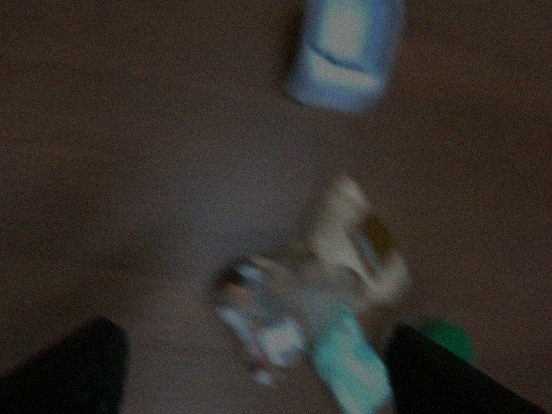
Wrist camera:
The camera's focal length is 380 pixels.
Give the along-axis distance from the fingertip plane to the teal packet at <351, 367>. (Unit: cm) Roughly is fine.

23

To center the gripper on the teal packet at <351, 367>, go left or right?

right

